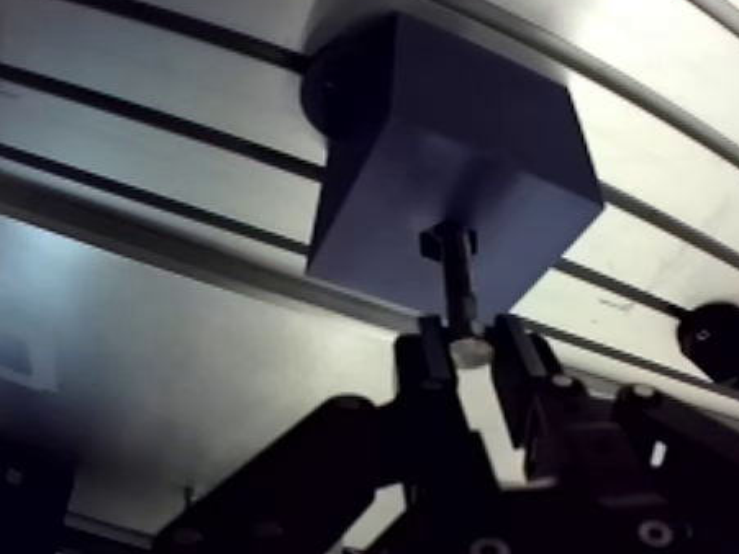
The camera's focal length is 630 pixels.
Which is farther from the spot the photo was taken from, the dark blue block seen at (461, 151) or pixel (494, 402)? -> Pixel (494, 402) is farther.
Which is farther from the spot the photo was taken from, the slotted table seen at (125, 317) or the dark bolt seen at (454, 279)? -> The slotted table is farther.
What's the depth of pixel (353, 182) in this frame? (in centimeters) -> 18.9 cm from the camera.
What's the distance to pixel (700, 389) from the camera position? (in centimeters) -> It's roughly 38.8 cm from the lens.
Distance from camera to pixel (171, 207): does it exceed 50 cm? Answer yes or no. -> no
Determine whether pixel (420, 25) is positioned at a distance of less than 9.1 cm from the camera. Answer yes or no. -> no
